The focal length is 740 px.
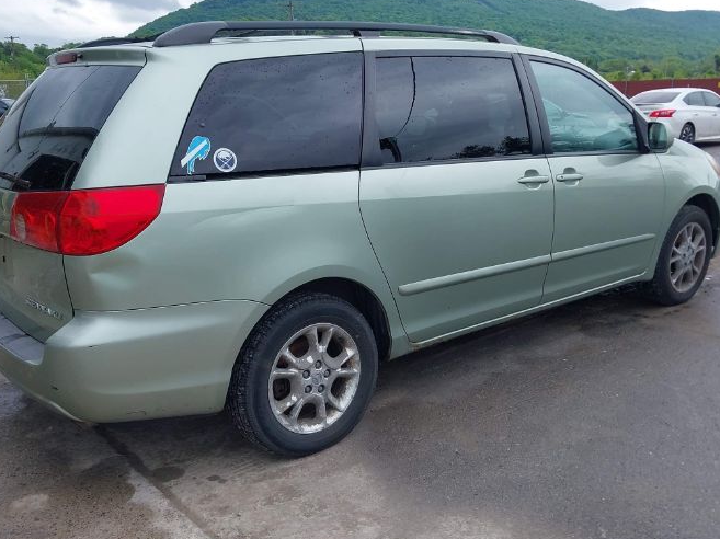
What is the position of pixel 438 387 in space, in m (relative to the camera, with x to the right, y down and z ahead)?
(0.42, 0.63, 3.98)

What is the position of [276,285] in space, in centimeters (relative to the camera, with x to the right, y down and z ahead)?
(-33, 6, 292)

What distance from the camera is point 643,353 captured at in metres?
4.44

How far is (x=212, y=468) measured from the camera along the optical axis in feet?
10.4

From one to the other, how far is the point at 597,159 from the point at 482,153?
0.96 metres

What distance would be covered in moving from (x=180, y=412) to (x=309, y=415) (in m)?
0.64

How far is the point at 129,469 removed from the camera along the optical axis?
3158 millimetres

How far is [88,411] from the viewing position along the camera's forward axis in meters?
2.73

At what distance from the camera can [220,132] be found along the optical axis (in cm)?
289

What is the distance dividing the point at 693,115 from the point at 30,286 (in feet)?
56.6

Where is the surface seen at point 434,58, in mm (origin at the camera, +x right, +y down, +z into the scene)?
(372, -1053, 3678)

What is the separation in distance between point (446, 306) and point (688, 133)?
15756mm

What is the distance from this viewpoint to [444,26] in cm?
404

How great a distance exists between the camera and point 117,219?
8.58 feet

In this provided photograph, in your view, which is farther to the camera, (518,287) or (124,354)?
(518,287)

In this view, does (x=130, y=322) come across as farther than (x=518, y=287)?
No

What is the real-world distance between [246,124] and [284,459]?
1449 millimetres

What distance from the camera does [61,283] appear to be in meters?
2.69

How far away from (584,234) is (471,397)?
1.22 m

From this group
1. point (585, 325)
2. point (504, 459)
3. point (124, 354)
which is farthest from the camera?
point (585, 325)

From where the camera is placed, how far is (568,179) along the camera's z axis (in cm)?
413

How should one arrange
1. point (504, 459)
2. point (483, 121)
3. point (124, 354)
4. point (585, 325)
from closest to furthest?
point (124, 354)
point (504, 459)
point (483, 121)
point (585, 325)
